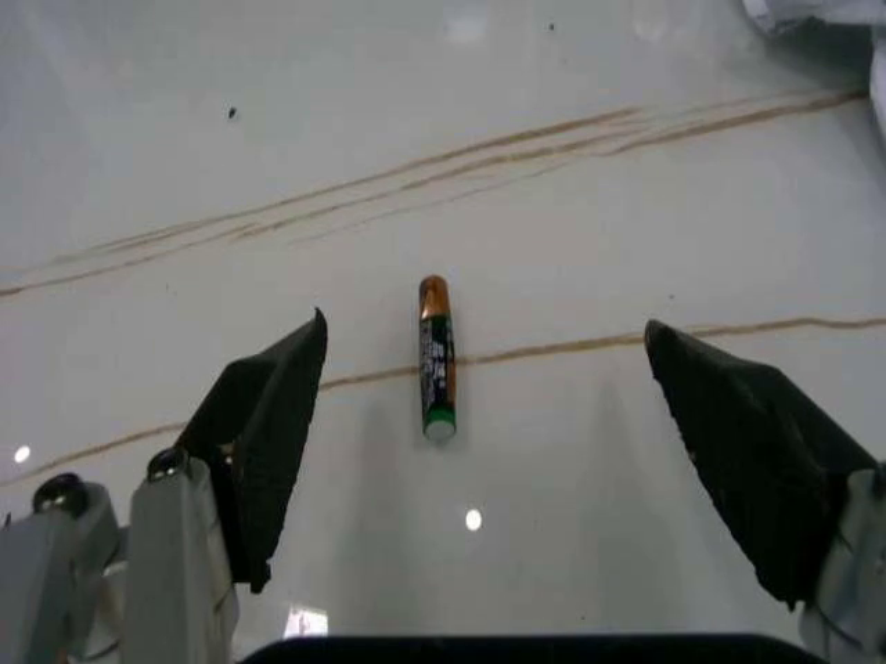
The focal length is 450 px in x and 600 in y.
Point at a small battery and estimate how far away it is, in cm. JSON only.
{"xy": [435, 358], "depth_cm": 13.7}
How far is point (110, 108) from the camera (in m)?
0.252
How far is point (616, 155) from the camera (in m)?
0.184
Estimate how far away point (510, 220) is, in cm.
17.4
